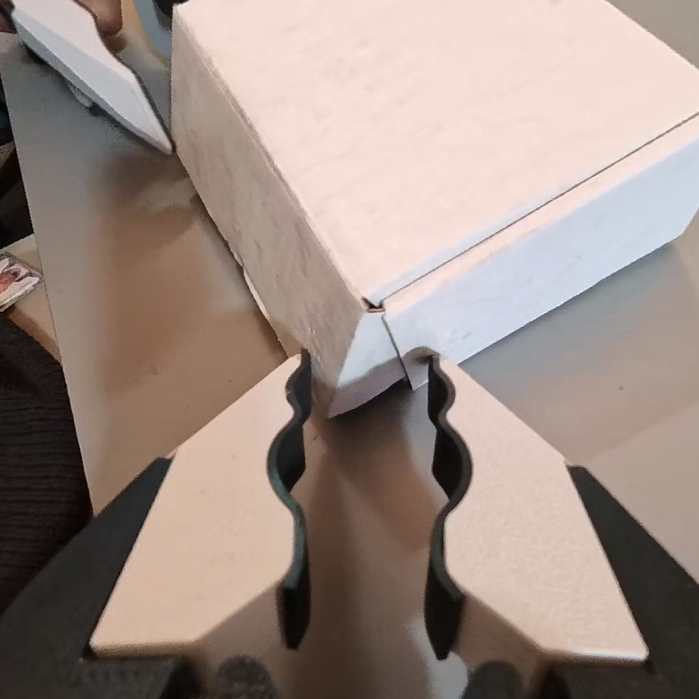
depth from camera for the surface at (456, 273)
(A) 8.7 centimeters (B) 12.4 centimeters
(B) 12.4 centimeters
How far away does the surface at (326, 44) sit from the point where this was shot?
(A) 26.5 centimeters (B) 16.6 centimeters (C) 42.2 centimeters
(B) 16.6 centimeters
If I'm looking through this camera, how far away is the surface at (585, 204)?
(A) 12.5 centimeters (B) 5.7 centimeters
(A) 12.5 centimeters
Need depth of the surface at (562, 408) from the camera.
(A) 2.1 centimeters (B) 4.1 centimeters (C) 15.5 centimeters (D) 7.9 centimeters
(C) 15.5 centimeters
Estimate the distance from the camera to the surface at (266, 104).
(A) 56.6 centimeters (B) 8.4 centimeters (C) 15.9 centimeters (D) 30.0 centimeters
(C) 15.9 centimeters
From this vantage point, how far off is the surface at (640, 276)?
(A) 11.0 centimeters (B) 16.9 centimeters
(B) 16.9 centimeters
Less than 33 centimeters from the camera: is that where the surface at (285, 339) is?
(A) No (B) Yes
(B) Yes
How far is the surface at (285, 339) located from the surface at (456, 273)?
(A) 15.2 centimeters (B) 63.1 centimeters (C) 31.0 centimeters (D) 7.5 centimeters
(D) 7.5 centimeters
